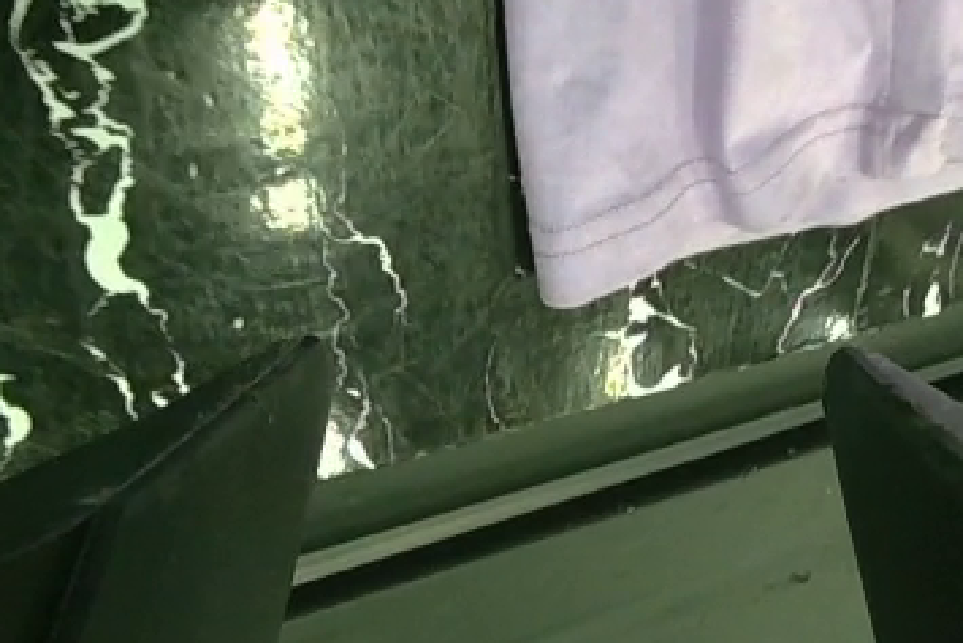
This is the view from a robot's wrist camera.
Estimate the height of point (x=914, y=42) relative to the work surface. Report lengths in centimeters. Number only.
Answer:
1.8
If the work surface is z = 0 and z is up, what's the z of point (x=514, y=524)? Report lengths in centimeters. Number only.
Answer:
0.0
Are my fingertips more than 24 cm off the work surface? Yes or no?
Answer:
No.
